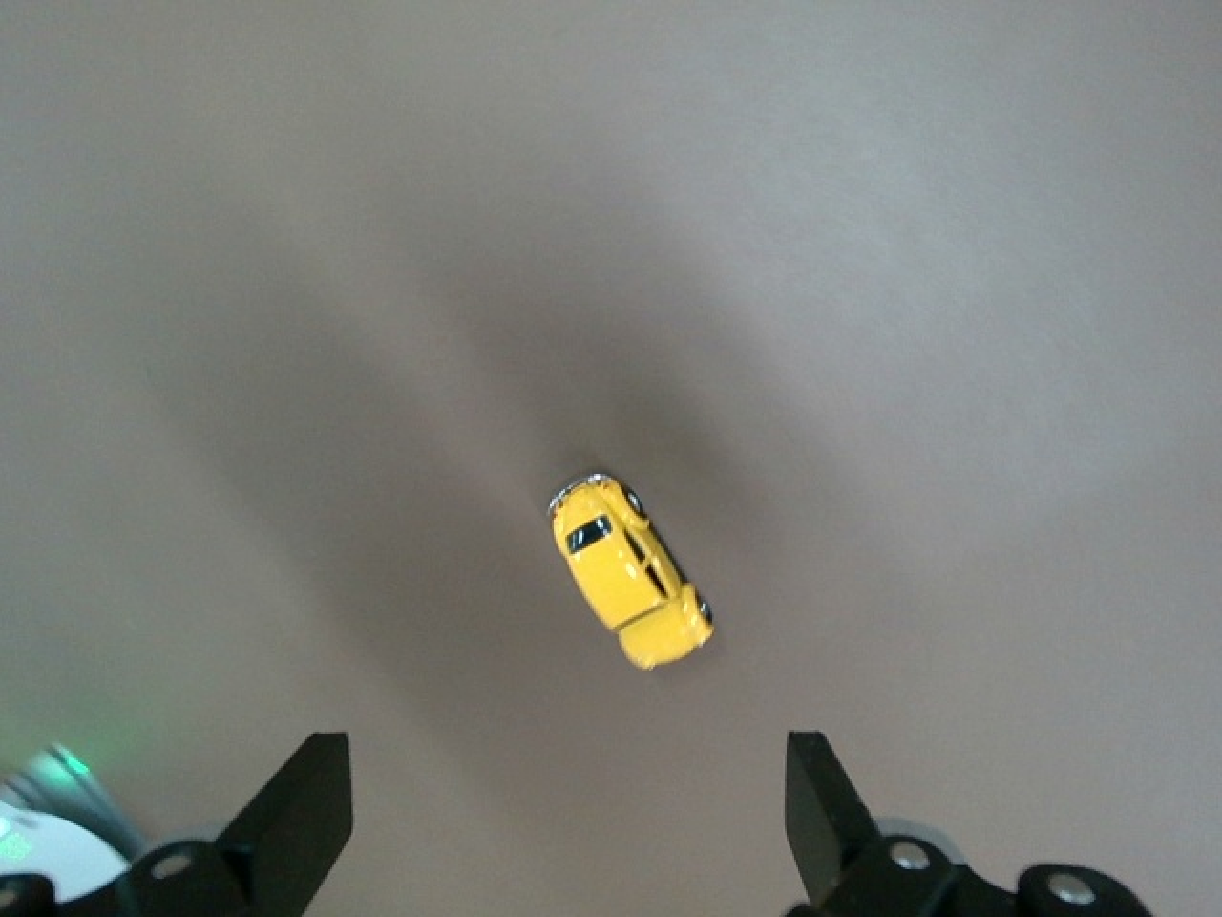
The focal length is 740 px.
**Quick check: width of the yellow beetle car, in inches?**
1.9

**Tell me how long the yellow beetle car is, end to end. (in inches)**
4.2

